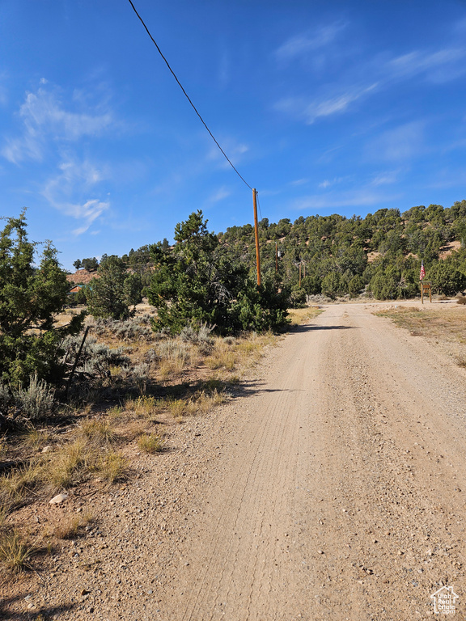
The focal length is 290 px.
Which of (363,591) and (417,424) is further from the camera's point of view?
(417,424)

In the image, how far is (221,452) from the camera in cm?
427

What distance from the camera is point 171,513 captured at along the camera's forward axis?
3.11 m

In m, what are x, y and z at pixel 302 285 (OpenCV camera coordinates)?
(11.78, -4.15, 49.06)

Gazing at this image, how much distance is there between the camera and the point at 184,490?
11.4 feet

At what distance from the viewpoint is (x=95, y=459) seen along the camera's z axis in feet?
12.8

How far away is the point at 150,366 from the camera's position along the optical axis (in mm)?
8562

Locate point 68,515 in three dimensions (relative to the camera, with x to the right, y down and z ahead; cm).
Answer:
(-172, 214, 304)

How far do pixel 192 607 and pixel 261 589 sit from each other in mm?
531

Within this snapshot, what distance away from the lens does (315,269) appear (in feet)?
216

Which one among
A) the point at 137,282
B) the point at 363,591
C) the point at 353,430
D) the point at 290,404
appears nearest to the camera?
the point at 363,591

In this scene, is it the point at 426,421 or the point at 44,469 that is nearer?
the point at 44,469

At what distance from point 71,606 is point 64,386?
179 inches

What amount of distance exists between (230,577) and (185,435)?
2548 millimetres

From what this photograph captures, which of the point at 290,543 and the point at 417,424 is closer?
the point at 290,543

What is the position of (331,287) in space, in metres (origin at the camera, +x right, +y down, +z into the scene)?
(16.49, -3.87, 48.88)

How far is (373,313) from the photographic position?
23406mm

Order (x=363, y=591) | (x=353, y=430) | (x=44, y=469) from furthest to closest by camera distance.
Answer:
1. (x=353, y=430)
2. (x=44, y=469)
3. (x=363, y=591)

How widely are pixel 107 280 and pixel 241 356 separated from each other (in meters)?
12.2

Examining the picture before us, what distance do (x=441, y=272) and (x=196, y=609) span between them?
41.7m

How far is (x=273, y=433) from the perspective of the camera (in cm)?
471

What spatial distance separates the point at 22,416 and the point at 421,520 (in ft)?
18.6

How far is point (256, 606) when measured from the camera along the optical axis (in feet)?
7.04
